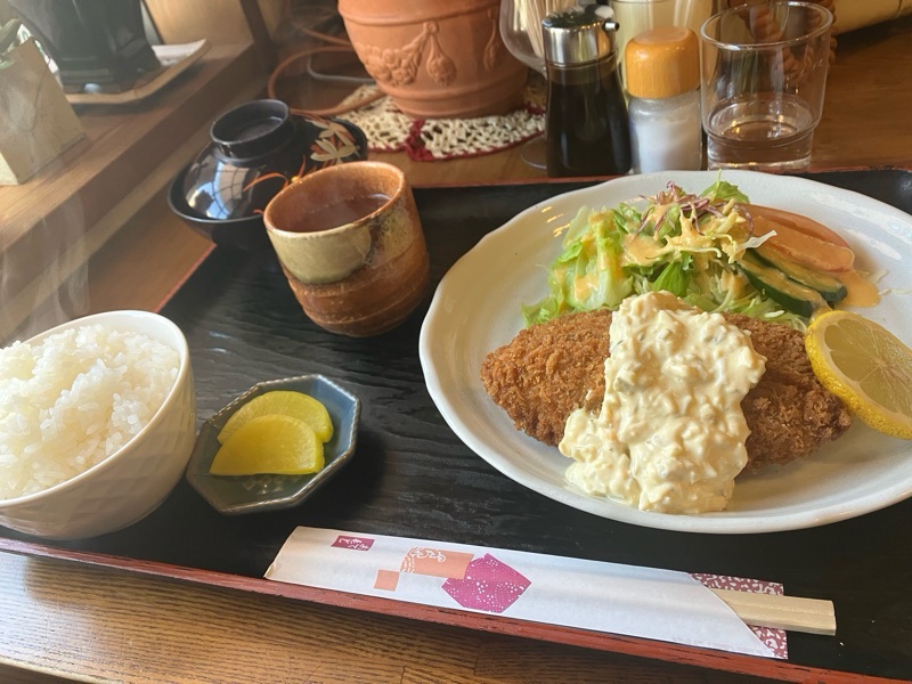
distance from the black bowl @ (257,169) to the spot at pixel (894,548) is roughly 14.1 in
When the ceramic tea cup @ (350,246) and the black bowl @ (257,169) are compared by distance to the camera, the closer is the ceramic tea cup.
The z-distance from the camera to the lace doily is 26.0 in.
